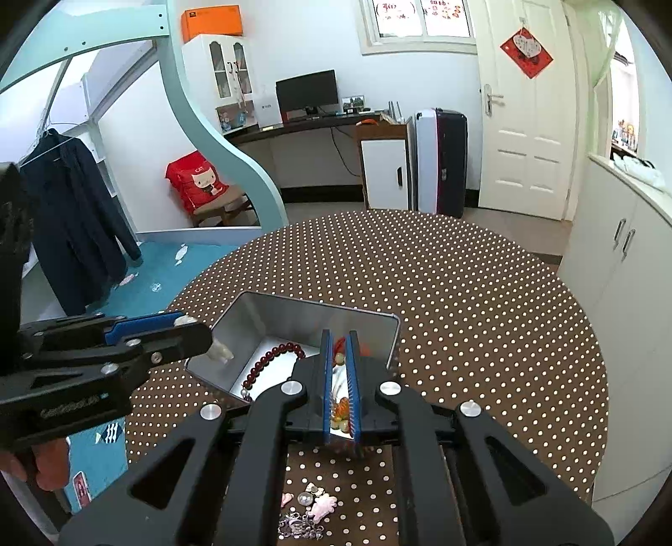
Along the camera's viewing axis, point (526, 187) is 1.60 metres out.
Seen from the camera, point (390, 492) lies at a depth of 0.13 metres.
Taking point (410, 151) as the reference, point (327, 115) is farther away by 0.25 metres.
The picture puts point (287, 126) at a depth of 1.64 metres.
